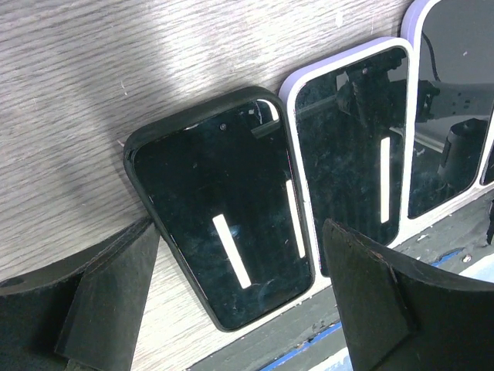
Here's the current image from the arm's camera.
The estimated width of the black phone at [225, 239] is 7.5 cm.
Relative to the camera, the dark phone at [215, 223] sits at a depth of 15.4 cm.
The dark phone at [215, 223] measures 7.1 cm across.
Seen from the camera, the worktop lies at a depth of 11.1 cm.
